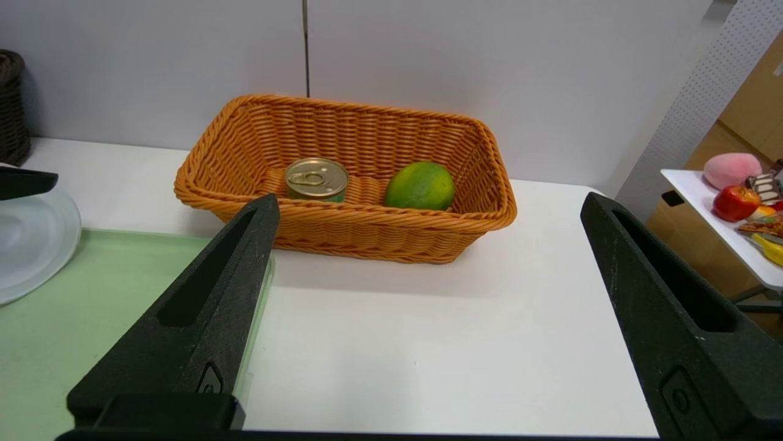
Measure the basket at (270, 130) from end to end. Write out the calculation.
Physical span ≈ 29.7 cm
Endpoints: (185, 162), (513, 197)
Span in pixels = √((513 - 185)² + (197 - 162)²) = 330 px
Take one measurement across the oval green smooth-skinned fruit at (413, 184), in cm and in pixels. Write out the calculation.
Physical span ≈ 6.7 cm
Endpoints: (389, 183), (454, 187)
Span in pixels = √((454 - 389)² + (187 - 183)²) = 65 px
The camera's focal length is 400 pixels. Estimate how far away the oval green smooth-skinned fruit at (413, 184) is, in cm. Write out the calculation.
Depth = focal length · physical span / span in pixels = 400 · 6.7 / 65 = 41.2 cm
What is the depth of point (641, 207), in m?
1.47
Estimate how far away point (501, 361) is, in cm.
34.6
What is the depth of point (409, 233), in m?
0.36
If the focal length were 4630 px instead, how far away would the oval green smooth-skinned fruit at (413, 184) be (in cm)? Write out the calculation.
Depth = focal length · physical span / span in pixels = 4630 · 6.7 / 65 = 477.2 cm
